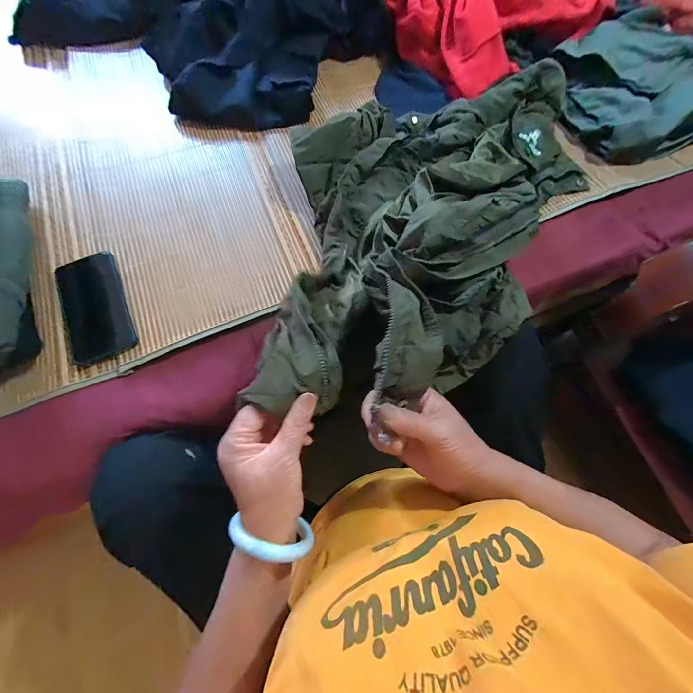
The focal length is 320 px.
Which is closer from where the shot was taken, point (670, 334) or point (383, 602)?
point (383, 602)

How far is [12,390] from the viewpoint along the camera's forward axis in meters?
0.382

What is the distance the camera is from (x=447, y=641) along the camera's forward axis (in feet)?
0.627

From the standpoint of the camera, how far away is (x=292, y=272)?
463 mm

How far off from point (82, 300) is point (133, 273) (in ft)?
0.414

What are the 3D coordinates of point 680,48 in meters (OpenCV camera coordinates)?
(0.594, -0.529, 0.562)

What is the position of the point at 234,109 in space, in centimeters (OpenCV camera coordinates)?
(-19.7, -41.7, 55.6)

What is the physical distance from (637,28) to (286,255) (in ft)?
2.585

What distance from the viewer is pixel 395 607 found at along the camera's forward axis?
0.687 feet

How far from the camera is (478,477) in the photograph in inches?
11.17

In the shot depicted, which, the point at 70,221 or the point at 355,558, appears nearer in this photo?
the point at 355,558

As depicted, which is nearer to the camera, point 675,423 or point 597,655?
point 597,655

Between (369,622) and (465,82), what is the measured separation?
0.799m

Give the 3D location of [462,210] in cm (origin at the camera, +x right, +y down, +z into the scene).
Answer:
(14.9, -17.4, 40.6)

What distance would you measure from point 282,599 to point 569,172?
2.330ft

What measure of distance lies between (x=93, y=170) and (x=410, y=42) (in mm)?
631

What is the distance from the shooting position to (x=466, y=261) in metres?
0.402

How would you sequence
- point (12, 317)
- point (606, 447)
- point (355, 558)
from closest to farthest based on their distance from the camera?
1. point (355, 558)
2. point (12, 317)
3. point (606, 447)

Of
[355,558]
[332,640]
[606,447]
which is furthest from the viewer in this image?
[606,447]

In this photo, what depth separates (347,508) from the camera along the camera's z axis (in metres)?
0.347

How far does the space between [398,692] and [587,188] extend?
0.687 metres

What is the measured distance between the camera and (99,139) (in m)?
0.545

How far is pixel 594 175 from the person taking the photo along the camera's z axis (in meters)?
0.532
